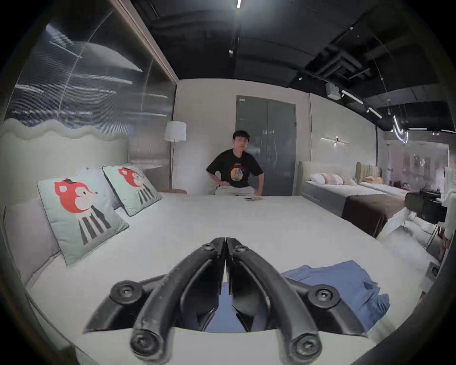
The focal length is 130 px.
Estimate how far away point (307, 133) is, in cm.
279.8
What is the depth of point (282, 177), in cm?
296.0
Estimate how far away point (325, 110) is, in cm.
267.3
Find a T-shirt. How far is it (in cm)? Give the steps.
Position in the image: (235, 169)
Edges: (227, 181), (246, 152)
Apparent size = sqrt((246 - 227)^2 + (181 - 152)^2) = 35 px
True size ≈ 43.0 cm
Distance from the camera = focal length * true size / apparent size = 130 * 43.0 / 35 = 159.7 cm
